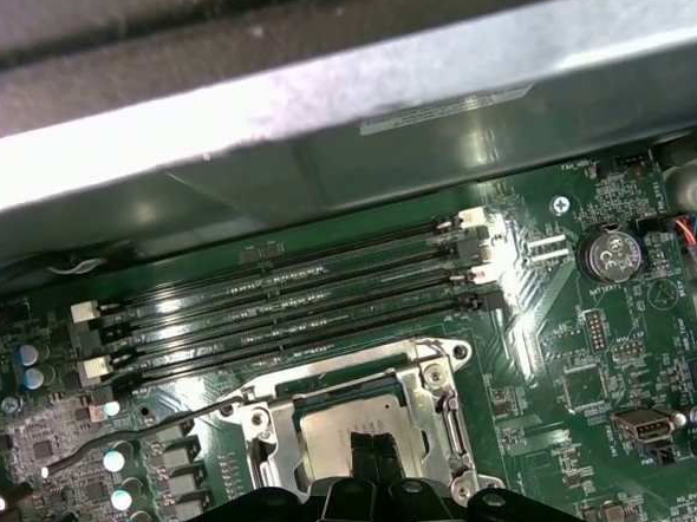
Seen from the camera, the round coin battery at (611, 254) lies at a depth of 17.9 cm.
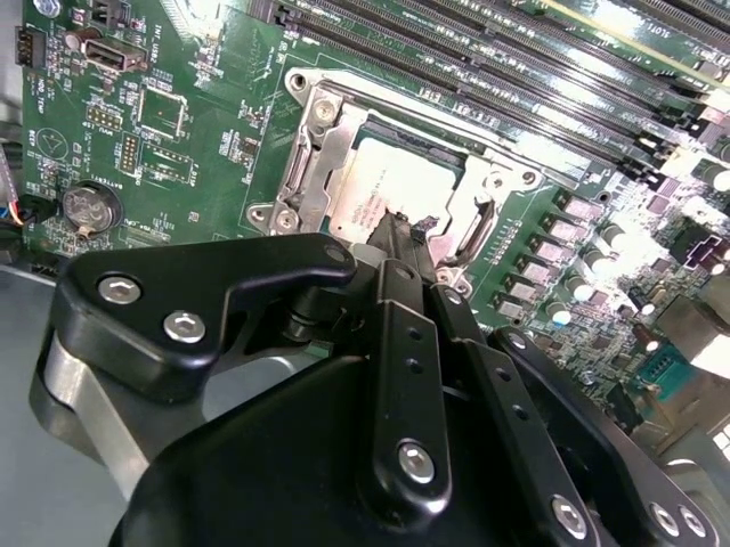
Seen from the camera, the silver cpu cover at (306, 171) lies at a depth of 17.2 cm.
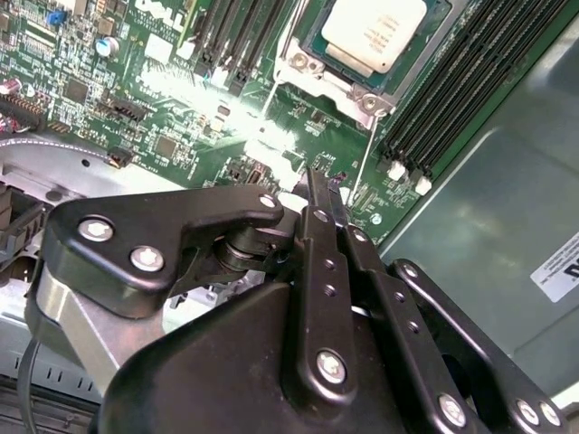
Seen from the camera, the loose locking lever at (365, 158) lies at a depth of 22.6 cm.
